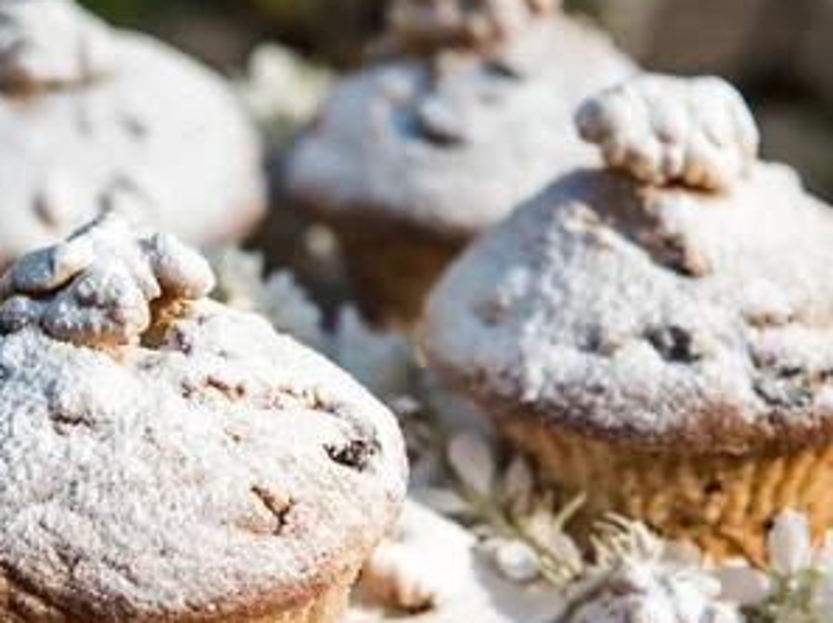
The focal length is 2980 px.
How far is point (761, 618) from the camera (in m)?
0.422
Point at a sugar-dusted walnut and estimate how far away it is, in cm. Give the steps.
Position in the image: (102, 284)
Edge pixels: (1, 301), (208, 268)
Size in the image = √((208 - 1)² + (301 - 268)²) = 210 px
True size ≈ 2.8 cm
Distance = focal length × true size / size in the image = 2980 × 2.8 / 210 = 39.7 cm
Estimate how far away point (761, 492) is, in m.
0.433
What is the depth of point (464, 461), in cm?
44.8
